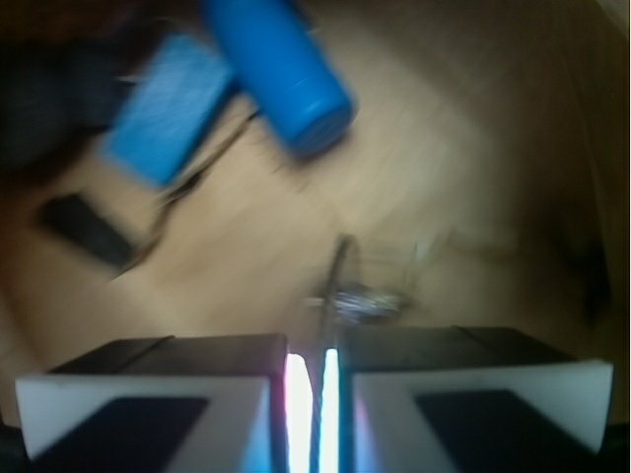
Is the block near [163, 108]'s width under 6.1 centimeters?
Yep.
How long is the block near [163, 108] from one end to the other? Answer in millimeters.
62 millimeters.
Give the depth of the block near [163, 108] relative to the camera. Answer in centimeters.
13.3 centimeters.
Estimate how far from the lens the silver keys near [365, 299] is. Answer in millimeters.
154 millimeters.
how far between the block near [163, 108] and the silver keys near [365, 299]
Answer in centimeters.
12.3 centimeters.
